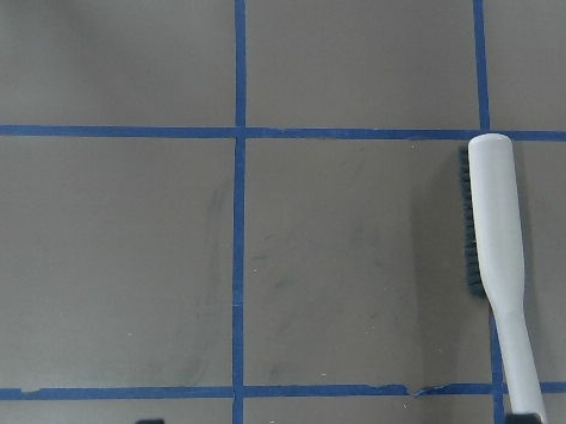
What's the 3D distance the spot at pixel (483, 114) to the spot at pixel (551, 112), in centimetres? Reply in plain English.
Roughly 6.8 cm.

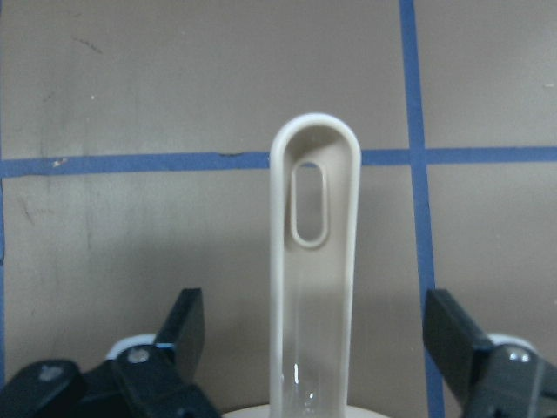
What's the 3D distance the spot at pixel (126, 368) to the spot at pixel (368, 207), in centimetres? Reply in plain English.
Roughly 16.5 cm.

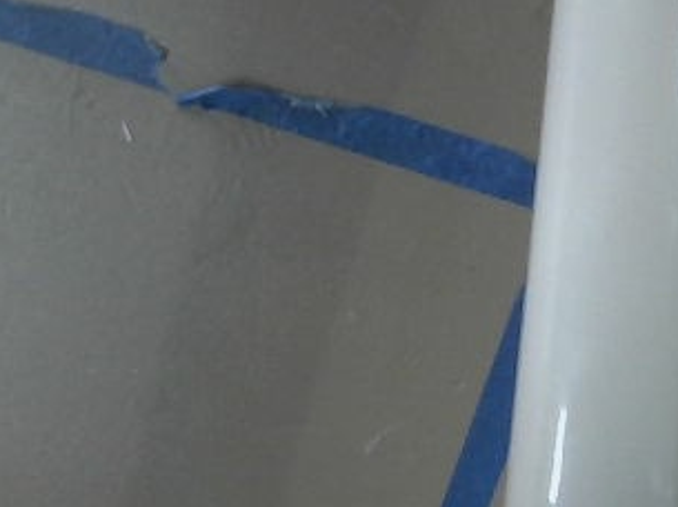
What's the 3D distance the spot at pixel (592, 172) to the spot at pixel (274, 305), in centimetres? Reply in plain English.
Roughly 10.0 cm.

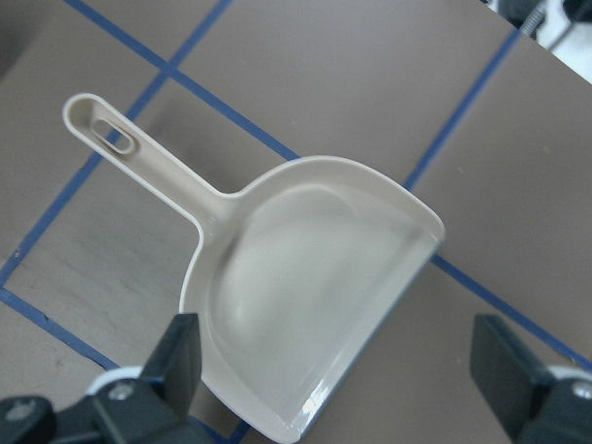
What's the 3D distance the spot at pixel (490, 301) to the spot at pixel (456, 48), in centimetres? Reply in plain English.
Roughly 24.6 cm.

